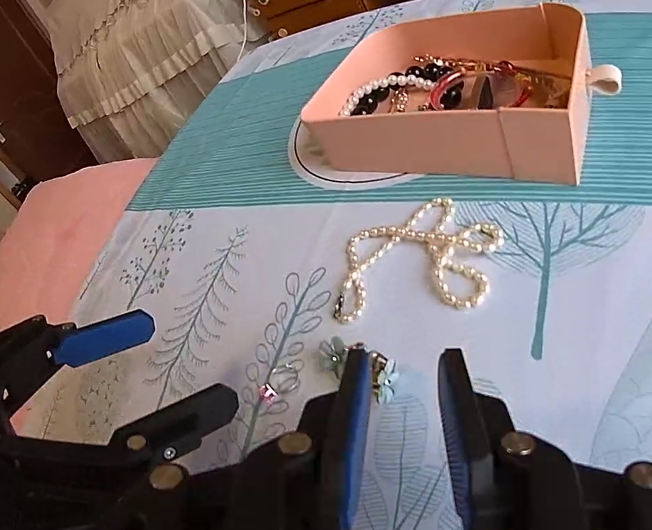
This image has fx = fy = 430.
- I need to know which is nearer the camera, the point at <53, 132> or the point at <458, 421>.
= point at <458, 421>
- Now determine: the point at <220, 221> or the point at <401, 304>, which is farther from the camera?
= point at <220, 221>
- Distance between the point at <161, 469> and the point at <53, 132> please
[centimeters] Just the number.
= 358.6
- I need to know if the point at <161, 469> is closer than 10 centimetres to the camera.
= yep
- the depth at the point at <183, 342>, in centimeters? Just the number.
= 27.5
